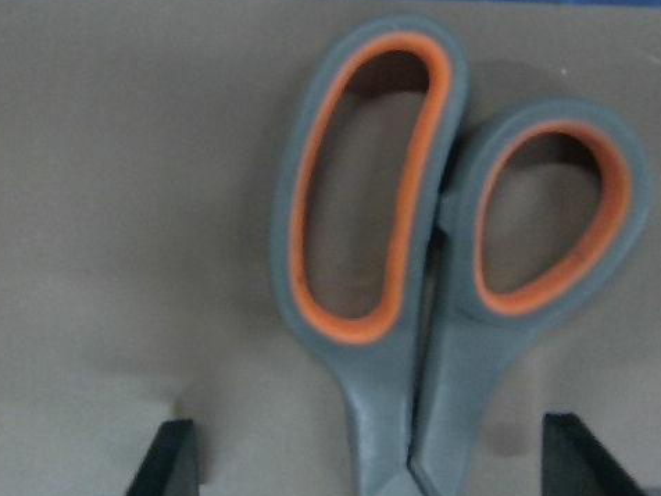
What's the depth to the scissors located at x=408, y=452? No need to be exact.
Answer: About 14 centimetres from the camera.
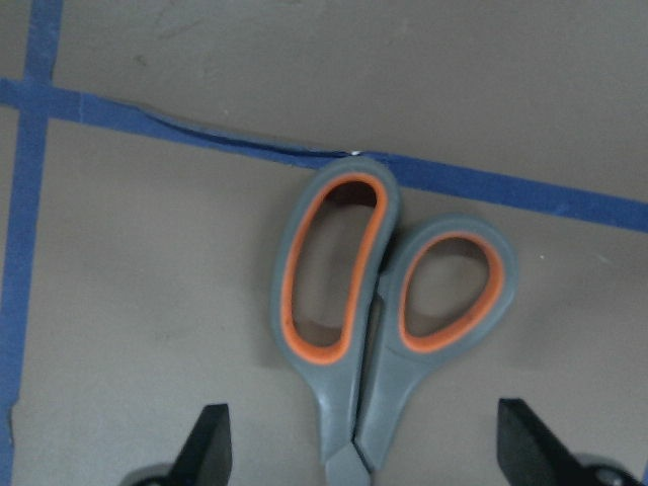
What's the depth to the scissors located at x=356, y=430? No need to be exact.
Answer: About 16 centimetres from the camera.
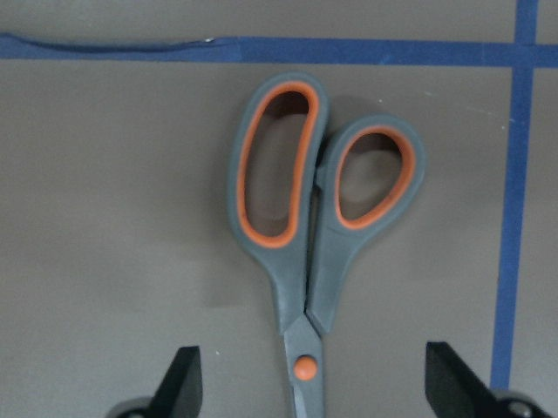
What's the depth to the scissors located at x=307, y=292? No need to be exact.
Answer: About 17 centimetres from the camera.
